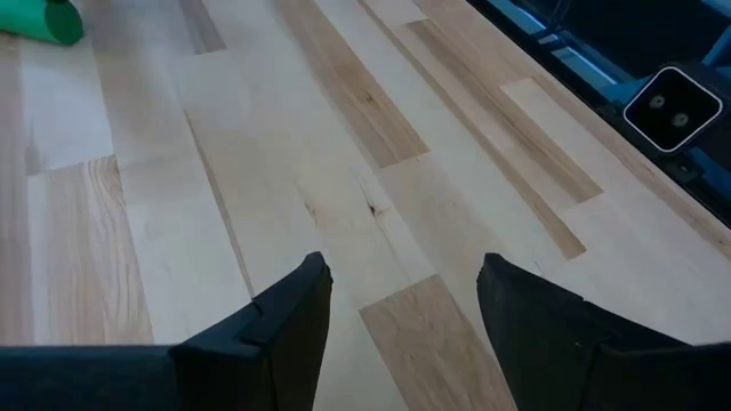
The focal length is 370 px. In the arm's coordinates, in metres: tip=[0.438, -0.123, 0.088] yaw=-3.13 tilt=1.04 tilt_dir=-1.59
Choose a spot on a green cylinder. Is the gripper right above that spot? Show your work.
Green cylinder: at (39, 18)
Spot straight below the gripper: (385, 356)
Offset right in the picture ≈ -0.228 m
Offset up in the picture ≈ 0.198 m
Picture right, in the arm's axes = (cos(yaw), sin(yaw)) = (cos(-3.13), sin(-3.13)) = (-1.000, -0.012)
Picture up, in the arm's axes = (-sin(yaw), cos(yaw)) = (0.012, -1.000)
Move = offset right * picture right + offset up * picture up = -0.228 * (-1.000, -0.012) + 0.198 * (0.012, -1.000) = (0.230, -0.195) m
New position = tip + move = (0.438, -0.123) + (0.230, -0.195) = (0.668, -0.318) m
Distance to move = sqrt(0.230^2 + (-0.195)^2) = 0.302 m
Lined up (within 0.02 m)? 0.302 >= 0.02, so no
